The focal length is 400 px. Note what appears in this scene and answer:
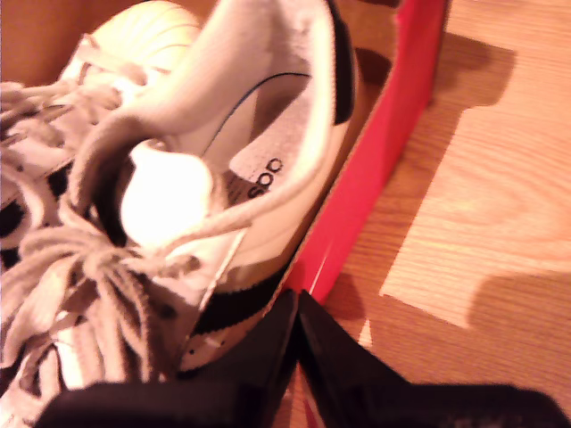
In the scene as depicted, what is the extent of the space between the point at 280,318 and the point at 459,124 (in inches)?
6.68

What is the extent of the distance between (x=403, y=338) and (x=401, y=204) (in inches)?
2.67

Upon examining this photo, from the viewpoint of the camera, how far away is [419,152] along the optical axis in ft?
0.731

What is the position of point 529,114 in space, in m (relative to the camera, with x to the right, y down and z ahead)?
(0.128, -0.054, 0.219)

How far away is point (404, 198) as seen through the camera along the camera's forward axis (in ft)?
0.704

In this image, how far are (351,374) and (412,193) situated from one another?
14.9 centimetres

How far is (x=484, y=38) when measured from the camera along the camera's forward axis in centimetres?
24.3

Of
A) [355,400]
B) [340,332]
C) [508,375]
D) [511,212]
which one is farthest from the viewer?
[511,212]

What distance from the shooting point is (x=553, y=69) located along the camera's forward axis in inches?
8.93

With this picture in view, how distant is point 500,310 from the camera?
18.5 centimetres

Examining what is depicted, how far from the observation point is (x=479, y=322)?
0.185 meters

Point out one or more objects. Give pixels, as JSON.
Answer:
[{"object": "red box wall", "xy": [375, 170]}, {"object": "white laced shoe", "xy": [268, 134]}]

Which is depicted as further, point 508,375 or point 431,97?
point 431,97

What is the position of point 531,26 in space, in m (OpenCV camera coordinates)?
(0.142, -0.111, 0.240)

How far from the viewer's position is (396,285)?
0.198 m

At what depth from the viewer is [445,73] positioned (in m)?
0.239

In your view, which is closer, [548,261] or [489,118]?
[548,261]

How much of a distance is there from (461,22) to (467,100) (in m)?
0.058
